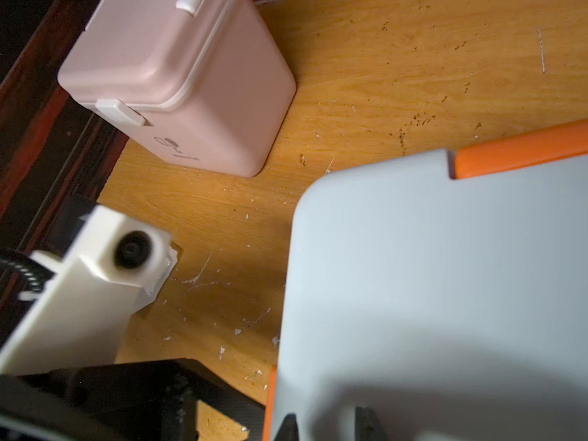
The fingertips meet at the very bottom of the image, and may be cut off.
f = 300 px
How far ahead of your fingertips is the lid at [135, 58], counting only the way the gripper faces (centimetres)? Just the number. 23.2
Is the lid at [135, 58] located on the left relative to the gripper in this image? Yes
According to the camera on the gripper, do we move up or down to point at the lid at [135, 58]? up
